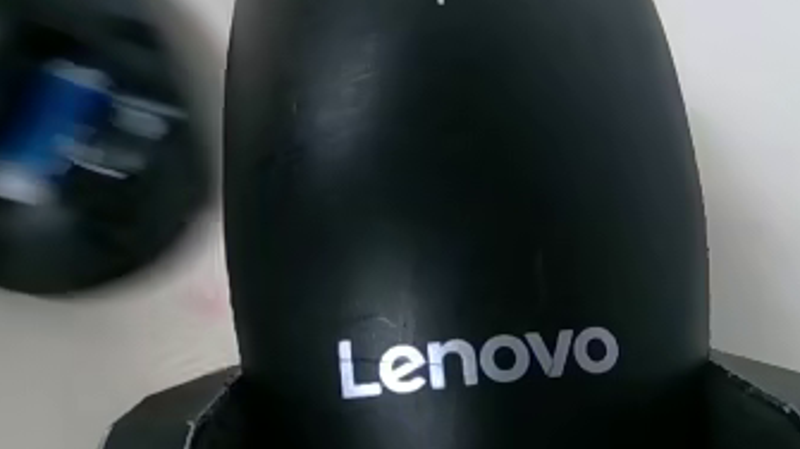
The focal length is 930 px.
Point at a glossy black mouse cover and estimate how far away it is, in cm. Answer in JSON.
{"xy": [466, 251], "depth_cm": 8.5}
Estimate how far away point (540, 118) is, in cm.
9.1
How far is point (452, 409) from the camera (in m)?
0.082
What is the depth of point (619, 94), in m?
0.097
